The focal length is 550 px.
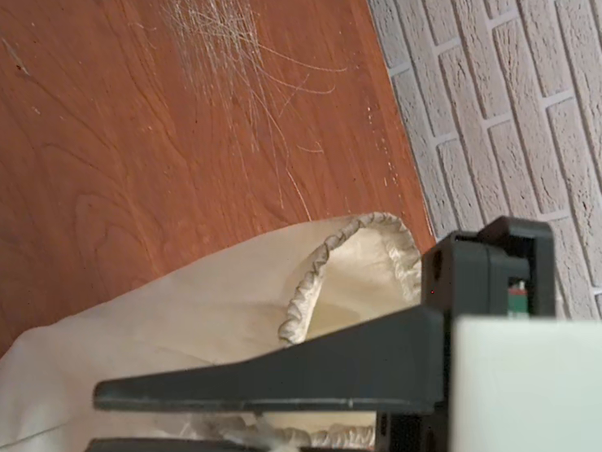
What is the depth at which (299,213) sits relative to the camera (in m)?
0.625

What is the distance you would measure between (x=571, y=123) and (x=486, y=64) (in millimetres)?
145

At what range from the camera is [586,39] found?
637 millimetres

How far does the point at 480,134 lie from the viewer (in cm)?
76.9

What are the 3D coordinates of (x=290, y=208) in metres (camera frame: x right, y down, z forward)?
(-0.005, -0.017, 0.617)

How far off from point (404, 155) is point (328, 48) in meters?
0.179

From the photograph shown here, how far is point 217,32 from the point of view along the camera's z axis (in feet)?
1.959

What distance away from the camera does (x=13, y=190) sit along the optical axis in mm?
443

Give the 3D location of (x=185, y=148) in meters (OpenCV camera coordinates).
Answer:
(-0.100, -0.067, 0.544)

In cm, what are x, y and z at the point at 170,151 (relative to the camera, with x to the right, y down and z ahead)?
(-11.1, -6.2, 53.4)

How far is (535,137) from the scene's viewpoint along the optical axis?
0.710 meters

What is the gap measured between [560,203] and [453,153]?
0.178 metres

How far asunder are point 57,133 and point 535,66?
0.560 m

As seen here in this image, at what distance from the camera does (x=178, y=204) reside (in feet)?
1.732

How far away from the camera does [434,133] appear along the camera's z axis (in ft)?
2.701

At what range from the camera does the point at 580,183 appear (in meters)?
0.679
